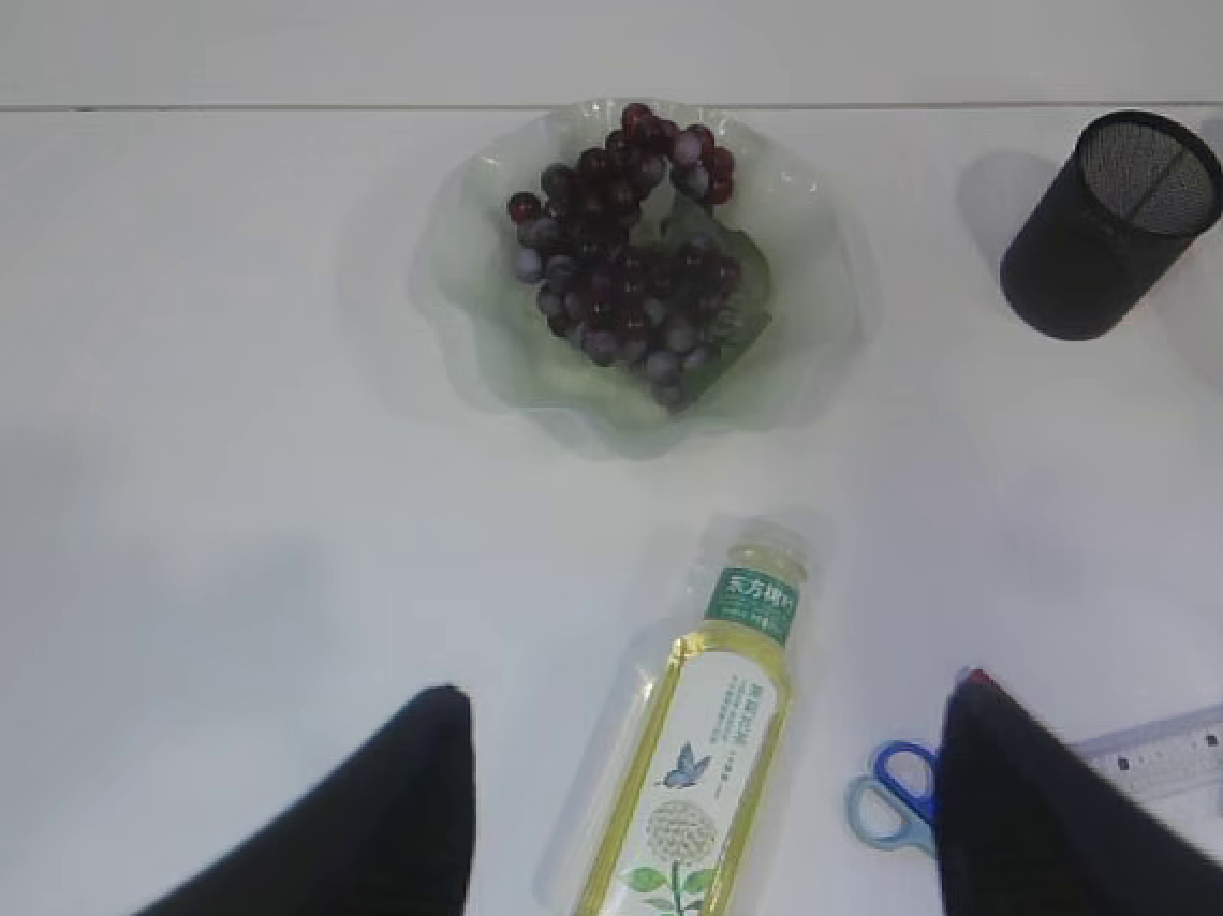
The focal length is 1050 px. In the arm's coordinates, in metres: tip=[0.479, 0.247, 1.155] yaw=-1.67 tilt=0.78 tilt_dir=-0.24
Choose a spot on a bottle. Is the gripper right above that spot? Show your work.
Bottle: at (670, 857)
Going straight down, the gripper lands at: (580, 884)
Error right in the image ≈ 0.036 m
Error up in the image ≈ 0.010 m
Image right, in the arm's axes = (cos(yaw), sin(yaw)) = (cos(-1.67), sin(-1.67)) = (-0.099, -0.995)
Image up, in the arm's axes = (-sin(yaw), cos(yaw)) = (0.995, -0.099)
Move = error right × image right + error up × image up = 0.036 × (-0.099, -0.995) + 0.010 × (0.995, -0.099) = (0.006, -0.037) m
Goal = tip + move = (0.479, 0.247) + (0.006, -0.037) = (0.485, 0.210) m
Distance to move = √(0.006² + (-0.037)²) = 0.037 m
Lined up (within 0.02 m)? 0.037 ≥ 0.02, so no
